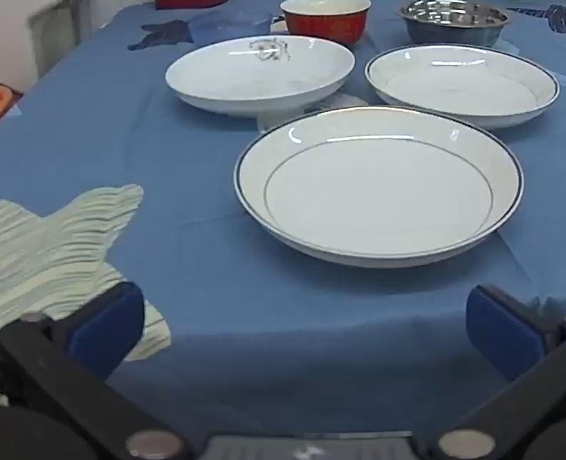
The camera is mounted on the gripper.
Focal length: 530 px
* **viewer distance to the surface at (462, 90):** 47.1 cm.
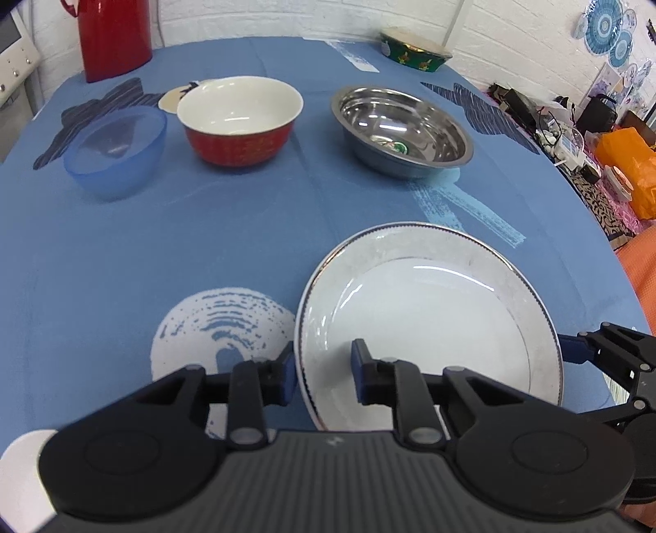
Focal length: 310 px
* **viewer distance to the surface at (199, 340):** 17.1 cm.
